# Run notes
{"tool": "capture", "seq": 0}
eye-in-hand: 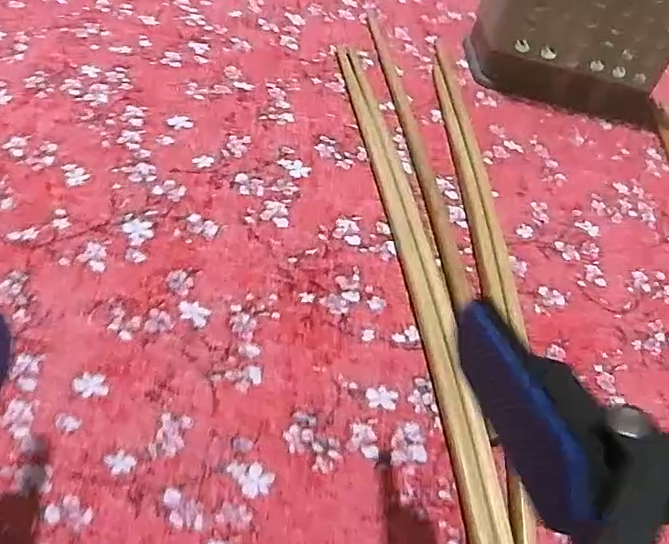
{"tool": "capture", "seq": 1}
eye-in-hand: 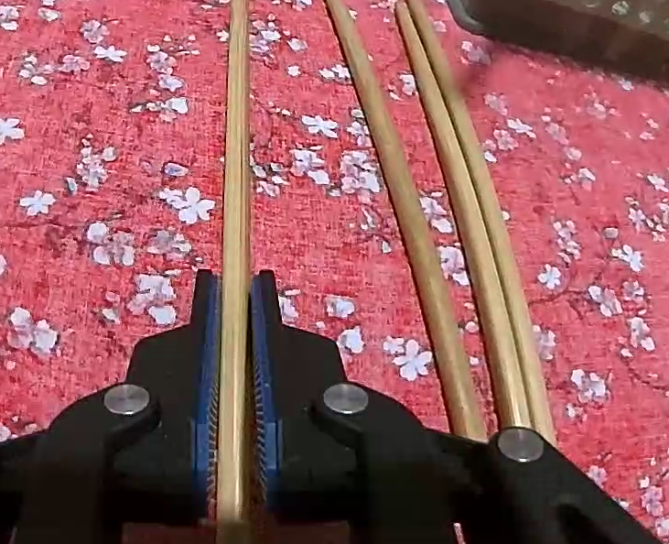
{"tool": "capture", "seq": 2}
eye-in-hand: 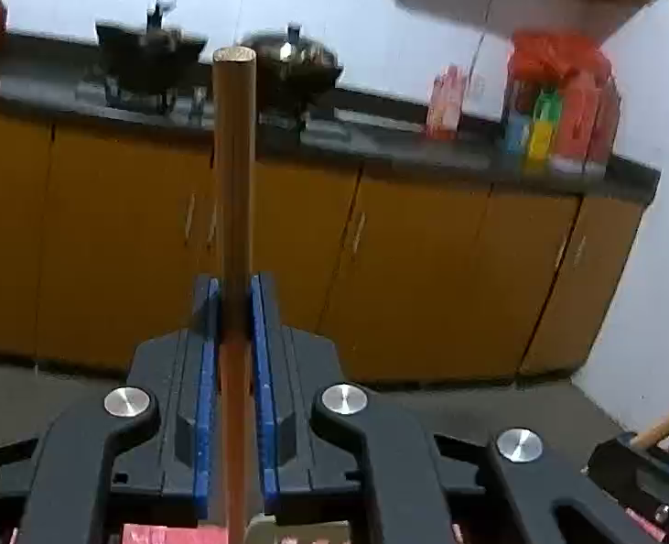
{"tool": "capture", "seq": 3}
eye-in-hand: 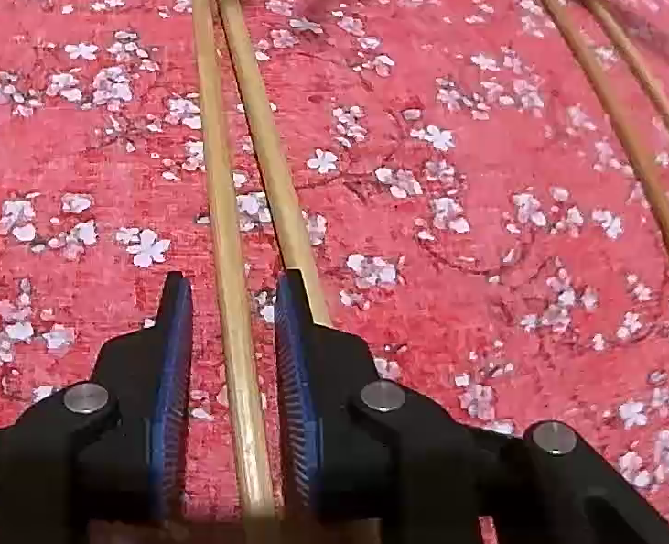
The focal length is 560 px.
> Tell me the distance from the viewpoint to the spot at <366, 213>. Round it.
0.15 meters
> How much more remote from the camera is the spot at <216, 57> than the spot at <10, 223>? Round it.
0.04 meters
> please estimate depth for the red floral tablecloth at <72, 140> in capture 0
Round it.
0.22 meters
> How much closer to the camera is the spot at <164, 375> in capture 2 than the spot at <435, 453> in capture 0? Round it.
0.09 meters
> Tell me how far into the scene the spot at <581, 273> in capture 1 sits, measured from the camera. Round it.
0.17 meters
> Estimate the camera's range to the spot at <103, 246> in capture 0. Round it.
0.19 meters
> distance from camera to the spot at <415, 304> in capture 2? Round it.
1.65 meters
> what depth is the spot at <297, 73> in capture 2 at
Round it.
1.45 meters
